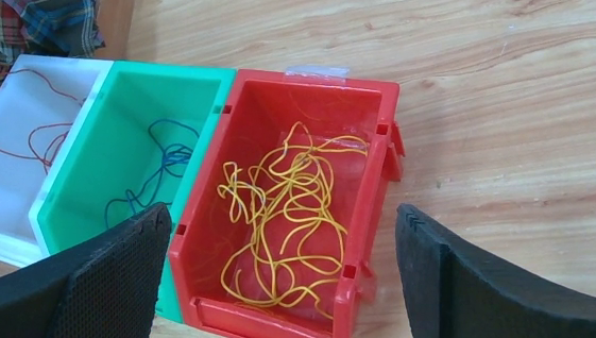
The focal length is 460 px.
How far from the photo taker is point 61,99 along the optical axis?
18.07 inches

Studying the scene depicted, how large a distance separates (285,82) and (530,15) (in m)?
0.215

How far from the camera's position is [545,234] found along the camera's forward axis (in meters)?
0.299

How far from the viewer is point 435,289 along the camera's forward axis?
0.348 feet

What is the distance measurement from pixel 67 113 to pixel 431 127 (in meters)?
0.365

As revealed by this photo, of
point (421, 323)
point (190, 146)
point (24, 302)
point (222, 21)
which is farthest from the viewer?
point (222, 21)

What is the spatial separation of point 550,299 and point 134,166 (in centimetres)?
38.4

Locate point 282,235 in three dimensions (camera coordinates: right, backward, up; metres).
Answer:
(-0.012, -0.348, -0.050)

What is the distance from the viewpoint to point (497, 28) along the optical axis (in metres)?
0.370

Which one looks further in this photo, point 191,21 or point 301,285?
point 191,21

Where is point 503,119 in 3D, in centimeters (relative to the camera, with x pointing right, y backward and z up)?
(15.4, -33.9, 3.7)

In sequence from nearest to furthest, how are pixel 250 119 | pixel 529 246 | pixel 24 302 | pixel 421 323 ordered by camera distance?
pixel 24 302 → pixel 421 323 → pixel 529 246 → pixel 250 119

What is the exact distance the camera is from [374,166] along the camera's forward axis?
0.895 feet

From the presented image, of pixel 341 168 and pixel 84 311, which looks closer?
pixel 84 311

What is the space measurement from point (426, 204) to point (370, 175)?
8.2cm

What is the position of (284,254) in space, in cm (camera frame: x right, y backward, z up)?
(-1.0, -34.2, -6.3)

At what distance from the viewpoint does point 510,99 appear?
1.126 feet

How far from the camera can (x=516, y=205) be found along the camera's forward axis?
31.1cm

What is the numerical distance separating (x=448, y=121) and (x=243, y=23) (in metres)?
0.234

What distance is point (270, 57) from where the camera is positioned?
1.425ft

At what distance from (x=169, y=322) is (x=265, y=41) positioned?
10.54 inches

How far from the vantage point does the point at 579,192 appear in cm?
30.2

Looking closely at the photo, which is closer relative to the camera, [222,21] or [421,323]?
[421,323]
